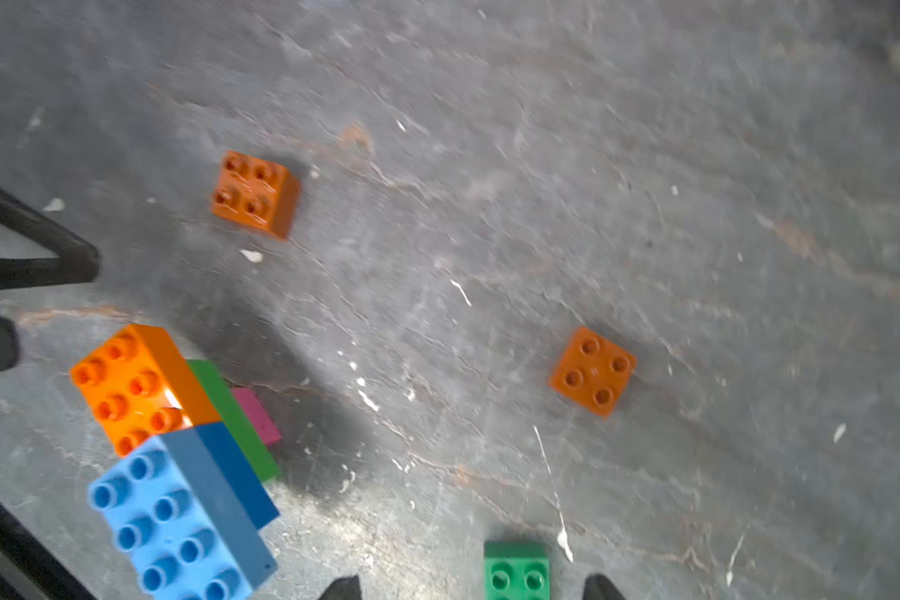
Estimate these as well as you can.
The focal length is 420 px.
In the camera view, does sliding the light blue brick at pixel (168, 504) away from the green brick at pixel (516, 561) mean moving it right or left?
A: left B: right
A
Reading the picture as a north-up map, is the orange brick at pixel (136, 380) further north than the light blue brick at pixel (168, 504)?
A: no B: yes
B
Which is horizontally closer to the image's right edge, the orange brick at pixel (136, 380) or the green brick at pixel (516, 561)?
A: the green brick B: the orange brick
A
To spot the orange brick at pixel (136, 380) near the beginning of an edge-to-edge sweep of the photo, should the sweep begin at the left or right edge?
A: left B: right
A
